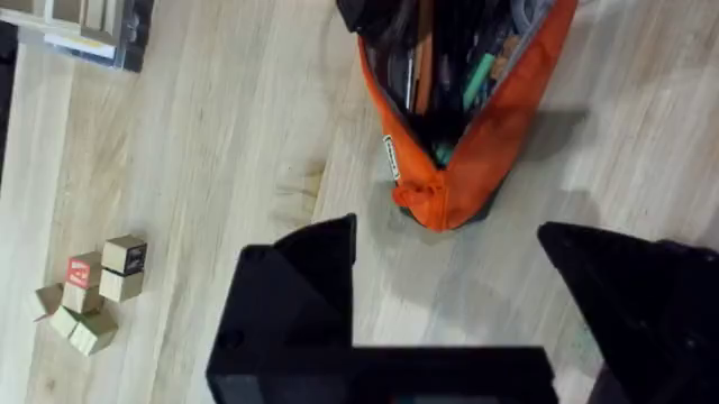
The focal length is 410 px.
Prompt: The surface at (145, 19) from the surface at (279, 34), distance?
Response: 0.151 m

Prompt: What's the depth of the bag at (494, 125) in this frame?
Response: 0.287 m

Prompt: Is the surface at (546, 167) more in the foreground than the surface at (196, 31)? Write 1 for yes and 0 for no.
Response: 1

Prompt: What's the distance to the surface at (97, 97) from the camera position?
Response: 0.463 m

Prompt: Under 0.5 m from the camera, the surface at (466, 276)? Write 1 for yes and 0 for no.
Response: 1

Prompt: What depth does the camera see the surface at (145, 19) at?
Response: 0.428 m

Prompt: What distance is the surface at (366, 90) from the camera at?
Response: 0.381 m

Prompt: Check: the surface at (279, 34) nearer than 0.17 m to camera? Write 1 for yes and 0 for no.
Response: 0

